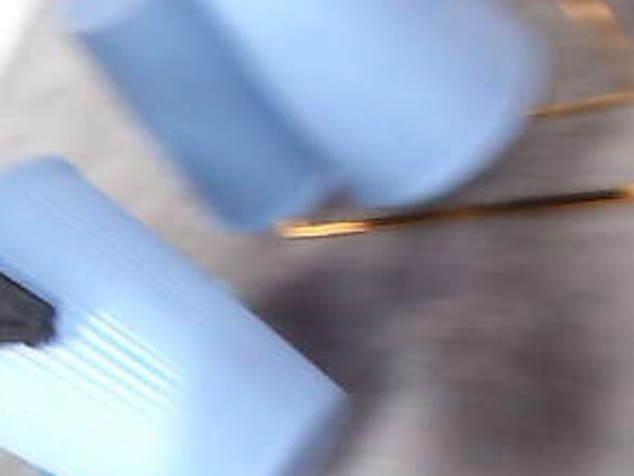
Prompt: Compare the depth of the spot at column 11, row 340 and the spot at column 529, row 252; which is closer to the camera?
Response: the spot at column 11, row 340

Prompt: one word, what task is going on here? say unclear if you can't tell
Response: Unclear

Prompt: So how far away from us is the point located at column 130, row 390 in this picture? (in mm) A rough figure will do.
Response: 239 millimetres

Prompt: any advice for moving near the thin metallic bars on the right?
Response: go slowly, avoid bumping them

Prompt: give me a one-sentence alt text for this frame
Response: A motion-blurred close-up of pale blue shapes, one of them ridged, with thin gold bars over a greyish background.

